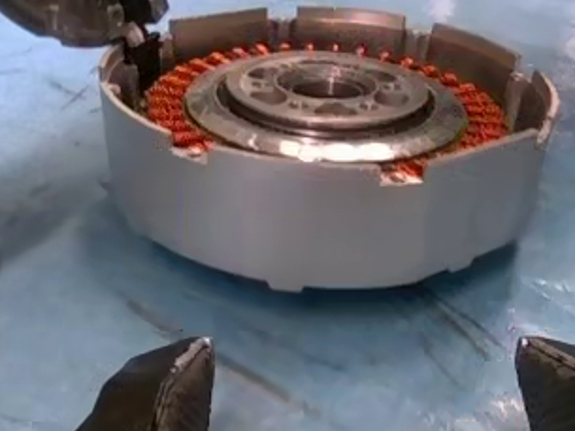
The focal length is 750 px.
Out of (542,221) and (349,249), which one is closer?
(349,249)

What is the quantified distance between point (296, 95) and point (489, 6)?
21.3 cm

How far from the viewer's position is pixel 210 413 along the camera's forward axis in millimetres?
110

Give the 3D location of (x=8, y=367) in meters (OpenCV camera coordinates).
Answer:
(-0.048, 0.027, 0.127)

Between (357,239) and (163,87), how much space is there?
65 mm

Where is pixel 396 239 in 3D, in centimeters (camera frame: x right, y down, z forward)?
(1.9, 0.5, 12.9)

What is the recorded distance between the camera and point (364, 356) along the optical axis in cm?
13.3

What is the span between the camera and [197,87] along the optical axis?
0.166 m

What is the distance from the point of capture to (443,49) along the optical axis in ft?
0.621

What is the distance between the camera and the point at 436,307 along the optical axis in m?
0.146

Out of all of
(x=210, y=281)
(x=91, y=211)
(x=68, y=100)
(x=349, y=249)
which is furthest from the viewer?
(x=68, y=100)

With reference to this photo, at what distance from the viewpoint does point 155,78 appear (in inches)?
6.97

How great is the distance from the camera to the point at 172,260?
0.157 metres

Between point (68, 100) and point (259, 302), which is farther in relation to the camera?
point (68, 100)

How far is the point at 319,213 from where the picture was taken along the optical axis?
125 millimetres

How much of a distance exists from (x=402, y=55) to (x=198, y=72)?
54 mm

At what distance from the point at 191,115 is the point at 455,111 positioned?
0.182 ft

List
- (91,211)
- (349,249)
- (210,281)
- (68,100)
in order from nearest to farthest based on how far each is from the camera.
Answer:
(349,249) → (210,281) → (91,211) → (68,100)

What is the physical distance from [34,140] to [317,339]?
4.26 inches

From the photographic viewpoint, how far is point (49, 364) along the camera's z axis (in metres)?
0.128

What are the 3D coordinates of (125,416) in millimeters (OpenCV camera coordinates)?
(-19, 23, 83)

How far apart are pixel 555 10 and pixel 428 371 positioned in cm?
25.7

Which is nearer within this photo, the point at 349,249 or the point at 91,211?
the point at 349,249
